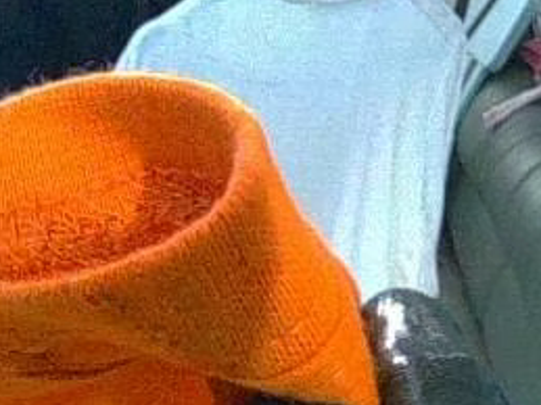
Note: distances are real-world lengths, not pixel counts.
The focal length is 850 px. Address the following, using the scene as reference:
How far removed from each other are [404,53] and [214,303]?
2.087 feet

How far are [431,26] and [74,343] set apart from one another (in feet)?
2.151

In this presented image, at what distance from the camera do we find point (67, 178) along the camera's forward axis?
0.080 metres

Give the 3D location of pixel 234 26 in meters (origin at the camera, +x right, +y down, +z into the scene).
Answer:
(-0.023, -0.114, 0.569)

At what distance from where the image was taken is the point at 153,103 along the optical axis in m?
0.079

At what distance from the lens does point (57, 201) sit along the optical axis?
8.0cm

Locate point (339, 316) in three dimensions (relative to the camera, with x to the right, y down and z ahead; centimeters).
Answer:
(0.6, 0.9, 6.8)

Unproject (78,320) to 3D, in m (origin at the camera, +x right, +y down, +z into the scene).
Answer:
(-0.015, 0.009, 0.067)

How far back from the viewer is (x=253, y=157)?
0.069 meters

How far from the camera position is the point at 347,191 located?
681mm

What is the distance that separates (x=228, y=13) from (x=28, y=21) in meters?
0.126

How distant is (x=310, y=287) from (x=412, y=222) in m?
0.652

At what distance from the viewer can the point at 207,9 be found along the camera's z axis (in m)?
0.557

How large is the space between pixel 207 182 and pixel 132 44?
476 millimetres

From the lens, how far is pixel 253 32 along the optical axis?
58.2 cm

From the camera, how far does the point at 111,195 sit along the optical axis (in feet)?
0.262

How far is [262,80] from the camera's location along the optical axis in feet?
1.954
